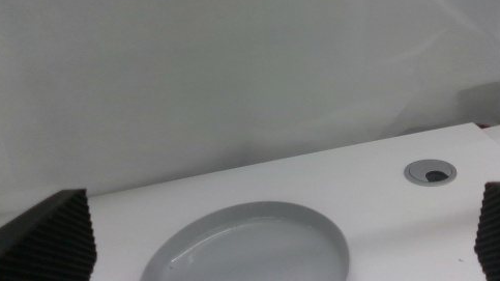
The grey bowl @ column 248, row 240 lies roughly 14.6 in from the fingertips.
